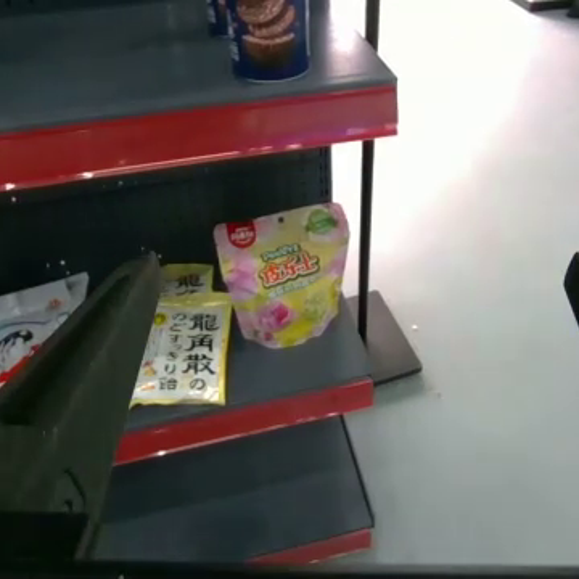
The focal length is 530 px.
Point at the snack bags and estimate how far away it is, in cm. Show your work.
Position in the image: (282, 274)
Edge pixels: (229, 291), (344, 266)
Size in the image = sqrt((344 - 229)^2 + (291 - 266)^2) = 118 px
Real size ≈ 15.6 cm
Distance = focal length * real size / size in the image = 530 * 15.6 / 118 = 70.1 cm
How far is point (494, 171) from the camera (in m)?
1.868
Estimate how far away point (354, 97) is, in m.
0.415
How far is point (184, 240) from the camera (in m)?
0.853
